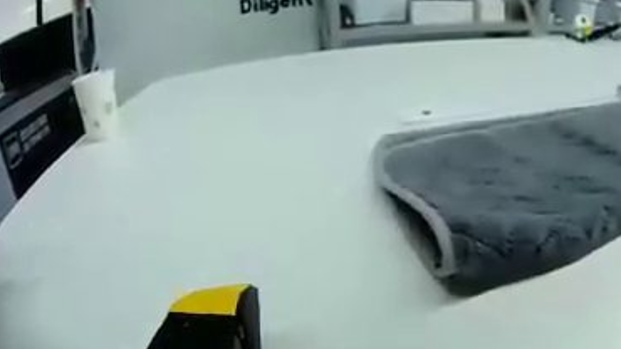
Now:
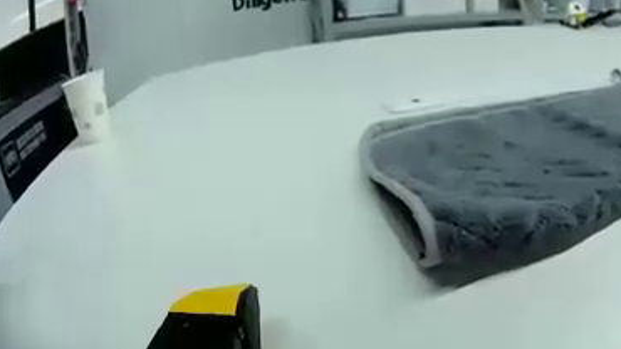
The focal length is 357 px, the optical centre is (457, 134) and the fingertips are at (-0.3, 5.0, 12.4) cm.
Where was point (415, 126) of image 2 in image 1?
[427, 138]
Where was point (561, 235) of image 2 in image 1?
[570, 248]
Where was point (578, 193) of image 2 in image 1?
[586, 209]
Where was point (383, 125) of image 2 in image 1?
[395, 136]
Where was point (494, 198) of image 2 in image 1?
[506, 212]
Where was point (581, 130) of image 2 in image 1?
[589, 146]
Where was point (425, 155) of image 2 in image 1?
[439, 168]
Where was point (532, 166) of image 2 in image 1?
[542, 182]
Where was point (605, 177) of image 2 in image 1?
[611, 193]
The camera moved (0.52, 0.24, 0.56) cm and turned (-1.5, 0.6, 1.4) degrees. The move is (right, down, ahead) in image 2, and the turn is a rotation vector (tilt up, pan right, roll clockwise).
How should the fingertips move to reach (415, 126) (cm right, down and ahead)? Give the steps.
Match in image 1: (427, 138)
Lens distortion: small
Without the rotation = (427, 138) rotated by (1.5, -0.6, -1.4) degrees = (423, 129)
Shift in x = 423 − 415 = 8 px, too small to triangulate
Depth ≈ 27.7 cm
Right of the camera = (x − centre x) × depth / focal length = (415 − 457) × 27.7 / 357 = -3.3 cm
Down from the camera = (y − centre y) × depth / focal length = (126 − 134) × 27.7 / 357 = -0.6 cm
Offset = (right, down, depth) − fingertips = (-3.3, -0.6, 27.7) − (-0.3, 5.0, 12.4) = (-3.0, -5.6, 15.3) cm
Is that point where the fingertips would close? no
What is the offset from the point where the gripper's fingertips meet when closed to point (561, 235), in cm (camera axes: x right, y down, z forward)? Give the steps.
Match in image 1: (570, 248)
Lens distortion: small
Without the rotation = (570, 248) rotated by (1.5, -0.6, -1.4) degrees = (568, 235)
Shift in x = 568 − 561 = 7 px, too small to triangulate
Depth ≈ 15.6 cm
Right of the camera ≈ 4.8 cm
Down from the camera ≈ 4.7 cm
Offset = (right, down, depth) − fingertips = (4.8, 4.7, 15.6) − (-0.3, 5.0, 12.4) = (5.1, -0.3, 3.2) cm
Is that point where the fingertips would close? no
